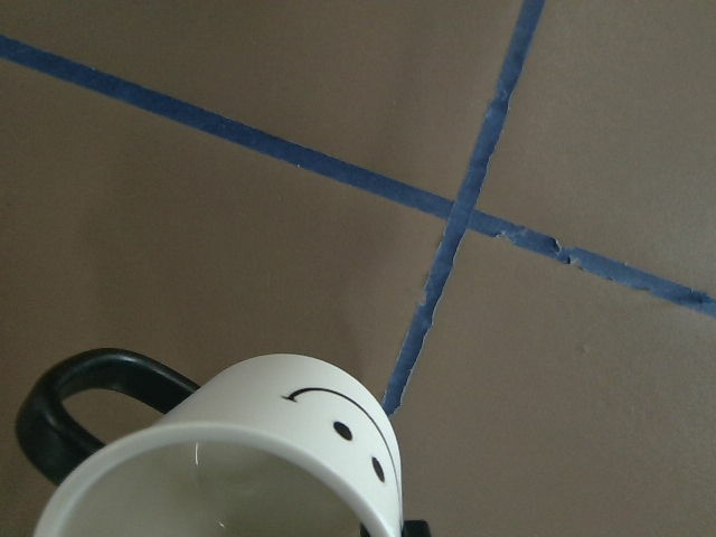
the spot at <614, 338> z distance from camera: 0.269 m
depth reading for the spot at <262, 412>: 0.136 m
the spot at <453, 465>–the spot at <413, 443> distance: 0.024 m
the spot at <413, 443> z distance from camera: 0.262 m
Distance (the spot at <295, 322>, the spot at <614, 338>): 0.165 m
